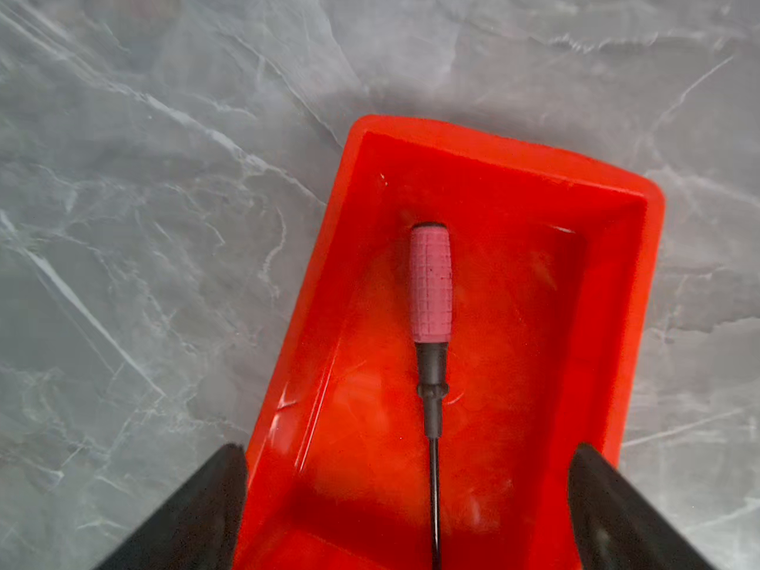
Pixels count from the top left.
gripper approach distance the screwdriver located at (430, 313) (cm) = 9.3
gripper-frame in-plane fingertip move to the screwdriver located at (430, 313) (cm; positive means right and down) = (0.7, 2.8)
